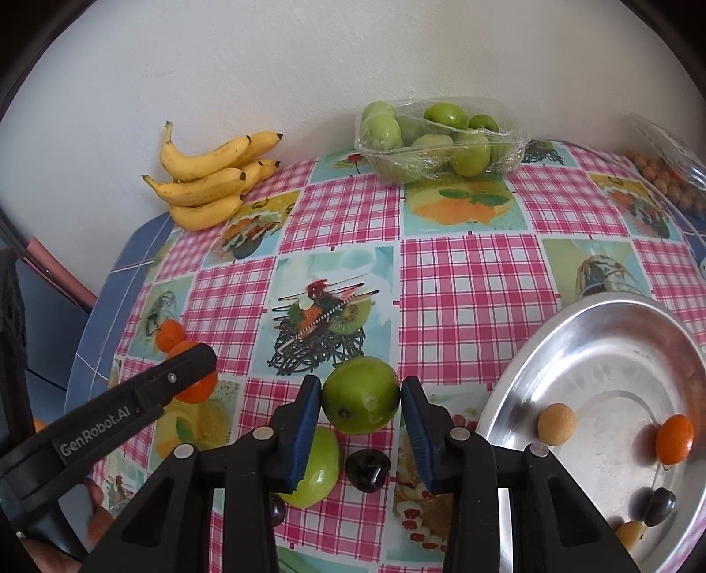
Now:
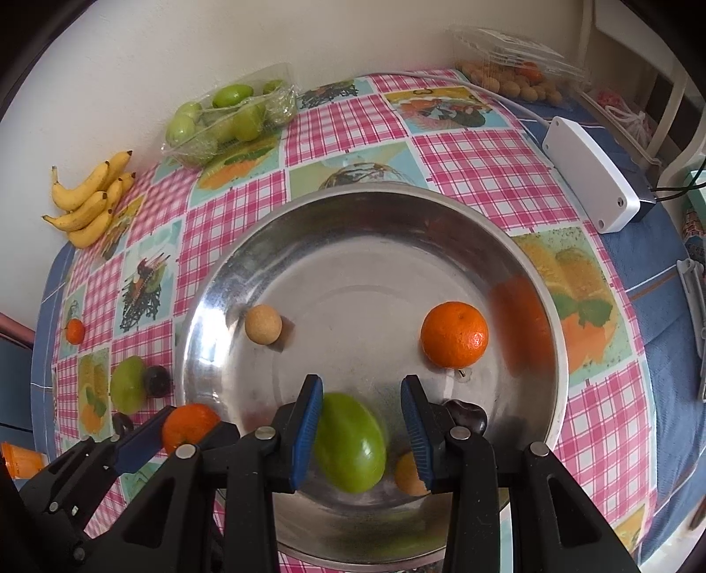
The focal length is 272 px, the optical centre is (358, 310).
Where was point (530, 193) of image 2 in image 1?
[699, 315]
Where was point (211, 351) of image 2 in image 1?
hidden
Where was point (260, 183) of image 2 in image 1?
[509, 240]
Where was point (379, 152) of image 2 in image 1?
[615, 249]
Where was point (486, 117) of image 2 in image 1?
[668, 228]
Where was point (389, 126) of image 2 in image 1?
[614, 219]
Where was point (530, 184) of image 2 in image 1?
[699, 306]
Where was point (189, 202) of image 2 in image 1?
[401, 227]
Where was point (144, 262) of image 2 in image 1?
[323, 286]
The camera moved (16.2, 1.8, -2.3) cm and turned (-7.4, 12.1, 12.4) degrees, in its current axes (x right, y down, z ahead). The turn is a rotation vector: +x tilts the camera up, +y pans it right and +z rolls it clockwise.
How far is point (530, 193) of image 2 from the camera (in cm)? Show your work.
Same point in image 1: (699, 315)
Lens distortion: too large to triangulate
Estimated depth ~ 18.1 cm
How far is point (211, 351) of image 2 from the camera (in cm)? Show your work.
Same point in image 1: hidden, so can't triangulate
Estimated depth ~ 16.7 cm
